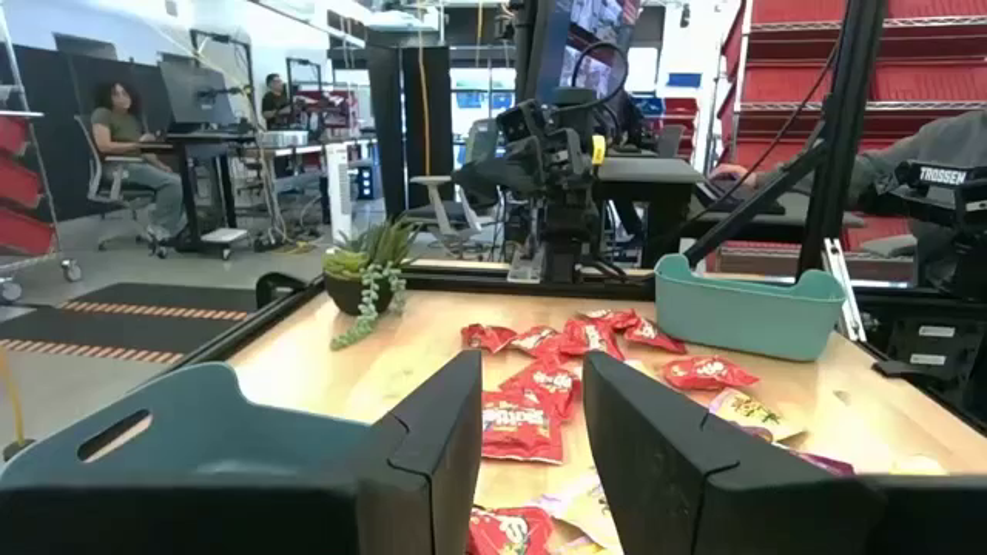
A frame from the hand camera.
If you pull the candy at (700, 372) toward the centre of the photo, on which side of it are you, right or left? left
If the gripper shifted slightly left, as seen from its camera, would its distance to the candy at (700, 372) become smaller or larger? larger
